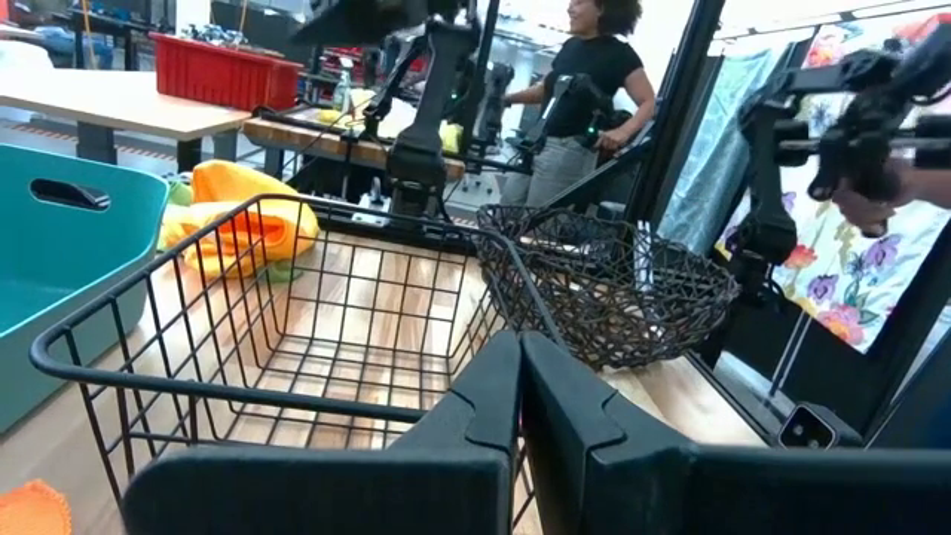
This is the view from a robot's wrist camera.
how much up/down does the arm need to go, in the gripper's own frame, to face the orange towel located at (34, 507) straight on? Approximately 12 cm down.
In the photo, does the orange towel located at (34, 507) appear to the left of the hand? yes
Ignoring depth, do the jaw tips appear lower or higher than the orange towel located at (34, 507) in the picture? In the picture, the jaw tips appear higher than the orange towel located at (34, 507).
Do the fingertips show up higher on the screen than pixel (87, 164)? No.
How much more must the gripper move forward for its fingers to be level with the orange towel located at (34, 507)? That'd be 7 cm.
